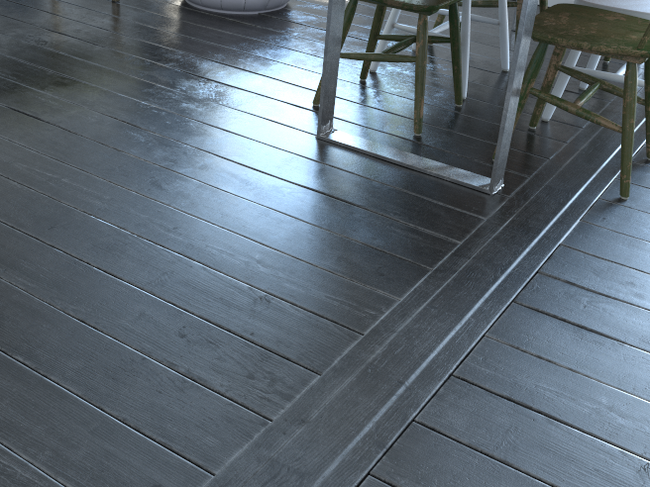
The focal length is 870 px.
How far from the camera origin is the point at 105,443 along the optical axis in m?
1.57

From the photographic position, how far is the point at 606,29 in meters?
2.62

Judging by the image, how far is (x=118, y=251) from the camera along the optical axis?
213 cm

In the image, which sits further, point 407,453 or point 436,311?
point 436,311

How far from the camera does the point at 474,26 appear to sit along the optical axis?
416 centimetres

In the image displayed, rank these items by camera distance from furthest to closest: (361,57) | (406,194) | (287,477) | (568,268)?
1. (361,57)
2. (406,194)
3. (568,268)
4. (287,477)

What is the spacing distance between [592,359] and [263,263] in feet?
2.56

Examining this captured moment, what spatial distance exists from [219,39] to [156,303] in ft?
6.56

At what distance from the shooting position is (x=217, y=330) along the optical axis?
6.23 ft

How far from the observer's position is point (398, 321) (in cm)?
199

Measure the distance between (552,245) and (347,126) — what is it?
896 mm

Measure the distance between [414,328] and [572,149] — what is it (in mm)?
1252

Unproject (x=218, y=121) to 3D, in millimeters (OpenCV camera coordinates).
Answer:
(-358, -412, 2902)

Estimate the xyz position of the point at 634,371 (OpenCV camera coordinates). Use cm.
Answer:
(65, 27, 191)

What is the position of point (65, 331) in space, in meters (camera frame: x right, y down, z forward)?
(-0.55, 0.19, 1.84)

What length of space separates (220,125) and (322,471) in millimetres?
1570

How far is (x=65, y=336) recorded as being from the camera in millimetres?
1829

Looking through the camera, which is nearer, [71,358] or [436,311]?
[71,358]

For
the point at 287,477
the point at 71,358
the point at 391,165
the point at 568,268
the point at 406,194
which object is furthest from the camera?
the point at 391,165

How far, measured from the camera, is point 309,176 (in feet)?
8.50

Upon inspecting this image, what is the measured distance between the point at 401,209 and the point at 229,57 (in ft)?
4.43

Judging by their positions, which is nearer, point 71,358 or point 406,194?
point 71,358

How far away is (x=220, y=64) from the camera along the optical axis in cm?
340
